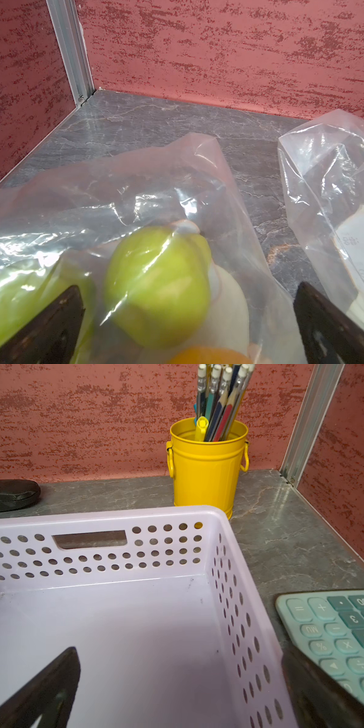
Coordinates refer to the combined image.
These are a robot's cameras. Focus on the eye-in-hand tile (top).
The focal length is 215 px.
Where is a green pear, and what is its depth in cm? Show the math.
Pixel: (156, 288)
Edge pixels: (104, 281), (210, 290)
Apparent size = √((210 - 104)² + (290 - 281)²) = 106 px
Real size ≈ 6.9 cm
Depth = focal length · real size / apparent size = 215 · 6.9 / 106 = 14.0 cm
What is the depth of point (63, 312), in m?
0.08
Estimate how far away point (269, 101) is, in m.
0.43
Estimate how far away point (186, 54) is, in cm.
40.0
